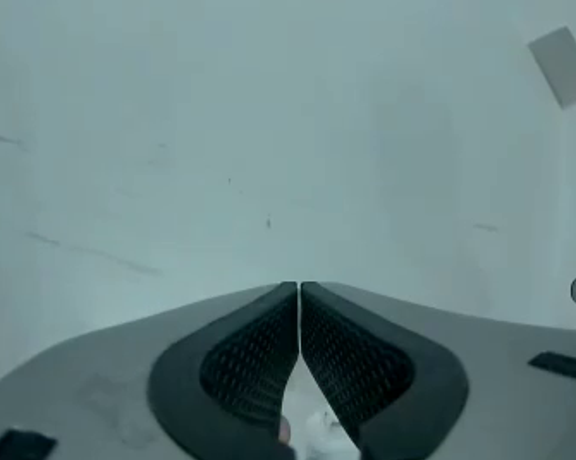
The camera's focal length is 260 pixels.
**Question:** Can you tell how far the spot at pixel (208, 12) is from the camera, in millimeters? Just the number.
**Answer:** 342

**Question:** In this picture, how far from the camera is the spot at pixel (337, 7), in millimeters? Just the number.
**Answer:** 377

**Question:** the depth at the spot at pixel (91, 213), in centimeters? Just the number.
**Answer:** 36.6

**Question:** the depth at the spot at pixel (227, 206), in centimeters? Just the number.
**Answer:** 40.0

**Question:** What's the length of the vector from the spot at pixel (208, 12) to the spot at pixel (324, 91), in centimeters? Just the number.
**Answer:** 26.0

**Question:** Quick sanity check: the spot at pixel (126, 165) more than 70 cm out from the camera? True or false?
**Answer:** false

